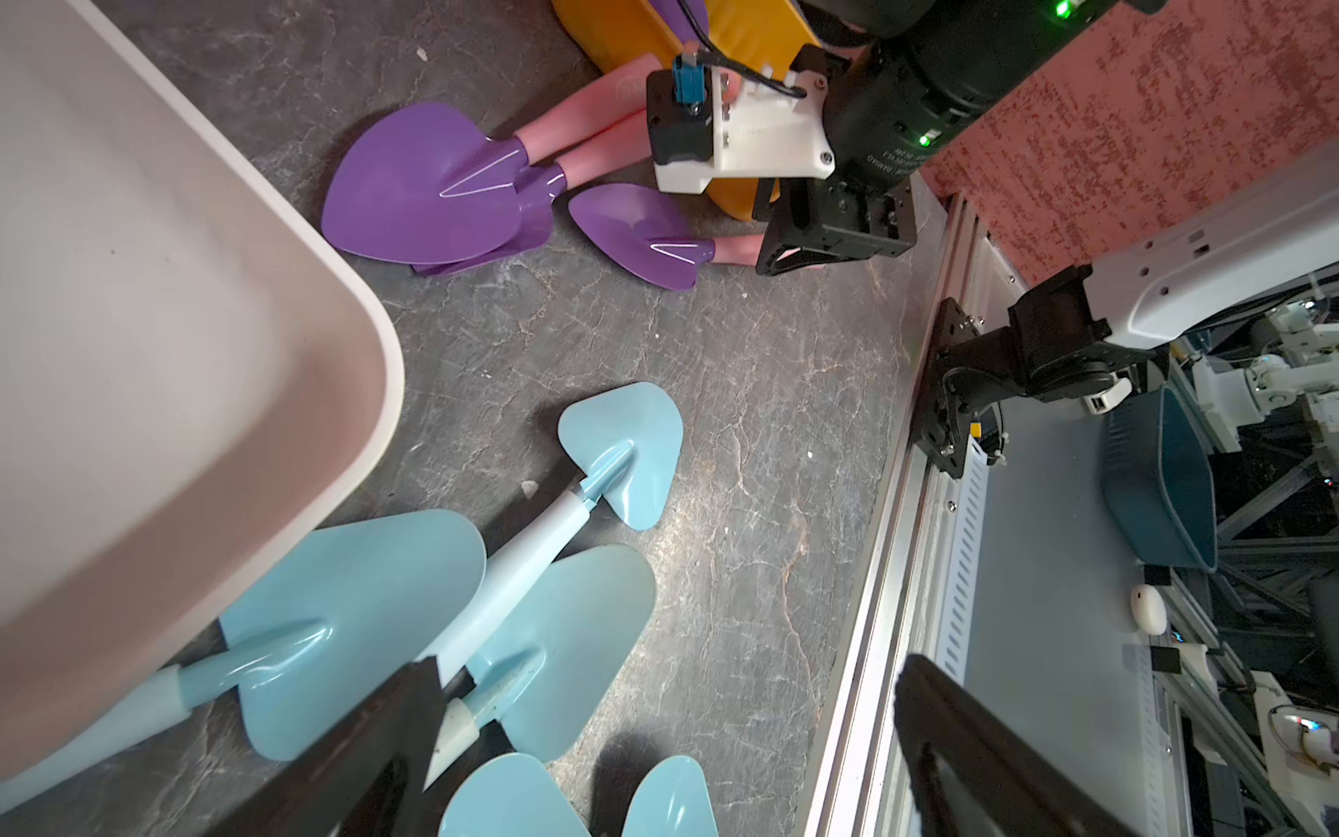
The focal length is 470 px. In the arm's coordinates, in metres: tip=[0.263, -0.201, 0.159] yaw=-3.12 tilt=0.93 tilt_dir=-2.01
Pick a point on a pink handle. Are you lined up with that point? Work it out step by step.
Pink handle: pixel (611, 97)
Spot straight below the gripper: (500, 629)
Gap right in the image ~ 0.025 m
Gap up in the image ~ 0.276 m
Image right, in the arm's axes = (cos(yaw), sin(yaw)) = (cos(-3.12), sin(-3.12)) = (-1.000, -0.022)
Image up, in the arm's axes = (-sin(yaw), cos(yaw)) = (0.022, -1.000)
Move = gap right * image right + gap up * image up = 0.025 * (-1.000, -0.022) + 0.276 * (0.022, -1.000) = (-0.019, -0.277) m
New position = tip + move = (0.263, -0.201) + (-0.019, -0.277) = (0.244, -0.478) m
Length of the move = sqrt((-0.019)**2 + (-0.277)**2) = 0.278 m
Lined up (within 0.02 m)? 0.278 >= 0.02, so no
